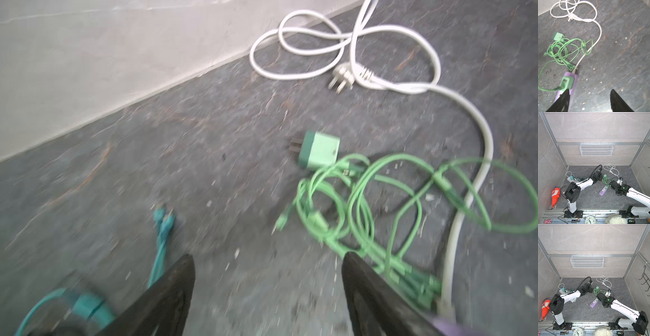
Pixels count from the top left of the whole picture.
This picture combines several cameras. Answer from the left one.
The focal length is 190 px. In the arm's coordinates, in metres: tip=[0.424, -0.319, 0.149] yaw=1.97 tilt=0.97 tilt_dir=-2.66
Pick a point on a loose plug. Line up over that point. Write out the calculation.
Loose plug: at (320, 150)
Where the gripper would land: (281, 267)
Gap right in the picture ≈ 0.055 m
Gap up in the picture ≈ 0.120 m
Picture right, in the arm's axes = (cos(yaw), sin(yaw)) = (cos(1.97), sin(1.97)) = (-0.389, 0.921)
Picture up, in the arm's axes = (-sin(yaw), cos(yaw)) = (-0.921, -0.389)
Move = gap right × picture right + gap up × picture up = 0.055 × (-0.389, 0.921) + 0.120 × (-0.921, -0.389) = (-0.132, 0.004) m
New position = tip + move = (0.424, -0.319) + (-0.132, 0.004) = (0.292, -0.315) m
Length of the move = √((-0.132)² + 0.004²) = 0.132 m
Already lined up (within 0.02 m)? 0.132 ≥ 0.02, so no
